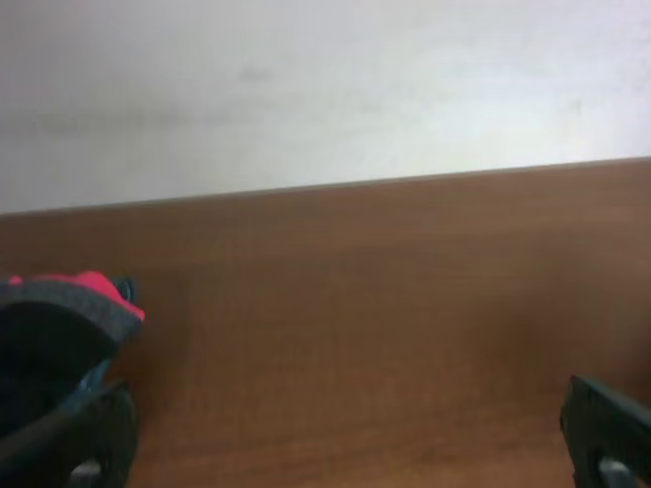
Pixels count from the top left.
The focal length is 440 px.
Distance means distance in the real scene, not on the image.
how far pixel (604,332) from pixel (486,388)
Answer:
15 cm
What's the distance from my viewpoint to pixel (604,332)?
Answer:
42 cm
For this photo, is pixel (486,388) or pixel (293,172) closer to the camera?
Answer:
pixel (486,388)
